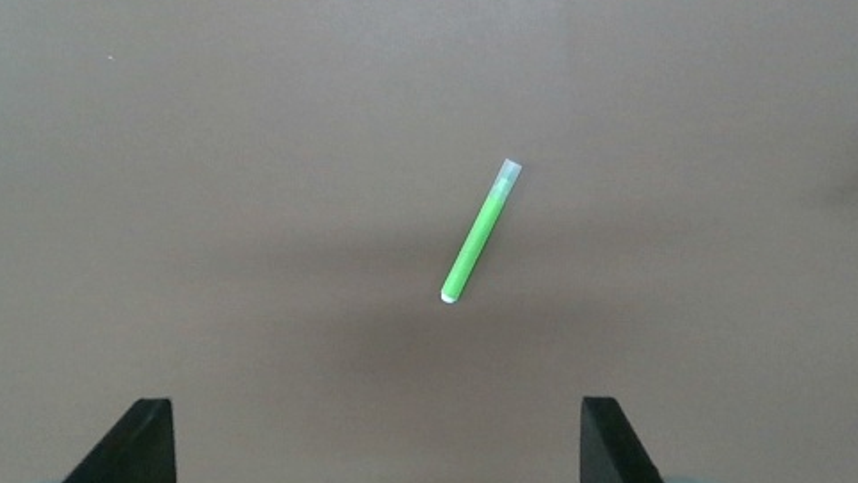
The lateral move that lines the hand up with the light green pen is 59 mm to the right.
